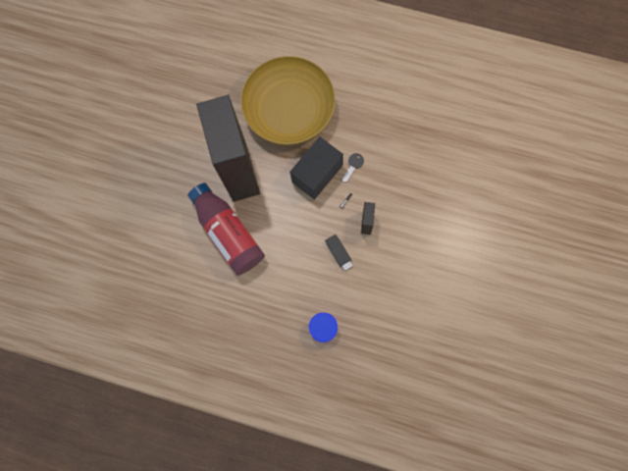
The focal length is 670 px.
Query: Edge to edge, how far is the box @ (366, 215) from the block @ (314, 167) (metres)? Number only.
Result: 0.060
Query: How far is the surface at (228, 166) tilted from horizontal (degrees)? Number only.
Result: 90
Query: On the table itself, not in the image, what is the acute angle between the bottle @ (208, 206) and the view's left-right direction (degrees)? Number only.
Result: 54
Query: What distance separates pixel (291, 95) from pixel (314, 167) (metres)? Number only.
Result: 0.129
